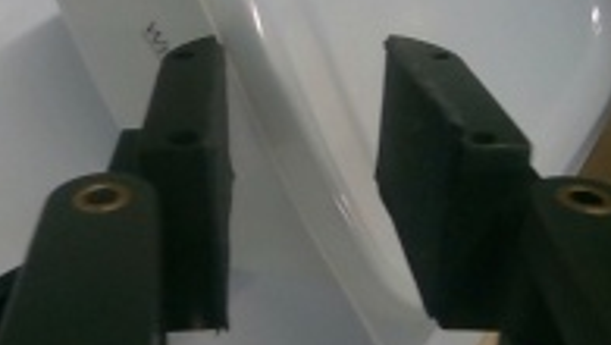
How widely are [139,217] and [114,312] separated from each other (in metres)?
0.014

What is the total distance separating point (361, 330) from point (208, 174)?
4.69 inches

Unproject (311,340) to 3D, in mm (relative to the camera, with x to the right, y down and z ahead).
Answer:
(1, 42, 177)

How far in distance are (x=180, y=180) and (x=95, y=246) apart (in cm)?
1.7

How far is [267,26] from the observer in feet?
0.338

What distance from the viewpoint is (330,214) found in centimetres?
11.2

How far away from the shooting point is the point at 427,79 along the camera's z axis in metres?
0.089

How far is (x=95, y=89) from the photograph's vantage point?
0.557 feet

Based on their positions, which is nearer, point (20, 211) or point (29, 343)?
point (29, 343)

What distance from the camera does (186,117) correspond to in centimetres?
8.1

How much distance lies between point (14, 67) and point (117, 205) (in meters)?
0.111

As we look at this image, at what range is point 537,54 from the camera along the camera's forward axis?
177 mm

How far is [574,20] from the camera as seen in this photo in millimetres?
183

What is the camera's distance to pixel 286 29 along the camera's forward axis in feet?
0.345

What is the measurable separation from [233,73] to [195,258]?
0.128 ft

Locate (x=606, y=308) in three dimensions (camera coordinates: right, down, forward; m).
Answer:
(0.024, 0.011, 0.058)

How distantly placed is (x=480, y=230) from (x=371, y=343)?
0.114 metres

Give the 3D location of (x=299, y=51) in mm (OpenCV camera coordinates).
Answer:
(-1, -19, 107)

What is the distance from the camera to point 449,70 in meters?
0.093
